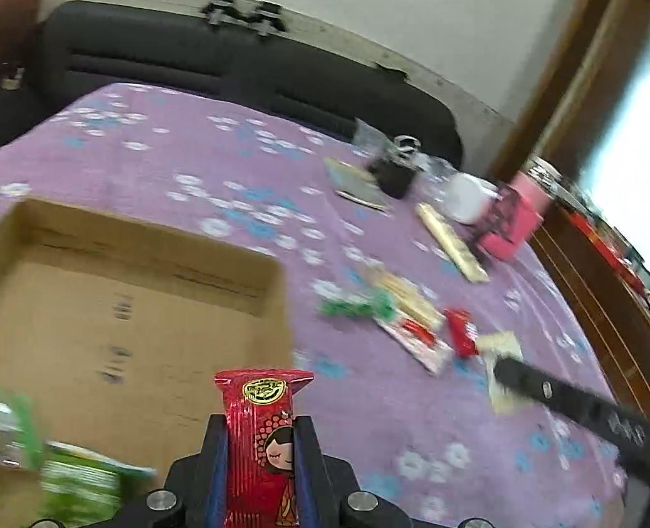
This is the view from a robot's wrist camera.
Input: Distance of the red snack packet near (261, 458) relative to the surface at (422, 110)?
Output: around 166.3 cm
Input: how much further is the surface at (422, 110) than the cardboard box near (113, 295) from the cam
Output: around 130.4 cm
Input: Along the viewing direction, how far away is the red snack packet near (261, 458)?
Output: around 9.3 cm
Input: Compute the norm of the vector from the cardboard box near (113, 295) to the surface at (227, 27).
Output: around 139.6 cm
